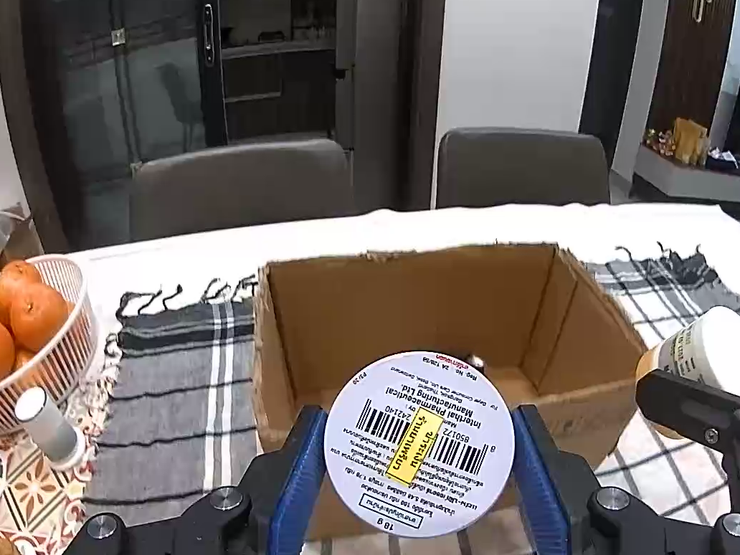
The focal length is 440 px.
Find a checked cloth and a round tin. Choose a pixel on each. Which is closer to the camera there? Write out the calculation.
Checked cloth: pixel (173, 391), depth ≈ 38.4 cm
Round tin: pixel (421, 444), depth ≈ 10.5 cm
Compare the depths: 10.5 < 38.4
Closer to the camera: round tin
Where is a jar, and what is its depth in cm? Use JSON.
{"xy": [710, 362], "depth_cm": 12.3}
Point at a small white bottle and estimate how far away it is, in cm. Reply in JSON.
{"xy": [47, 427], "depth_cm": 27.1}
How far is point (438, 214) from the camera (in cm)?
70.0
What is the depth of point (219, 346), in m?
0.437
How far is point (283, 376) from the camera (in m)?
0.316
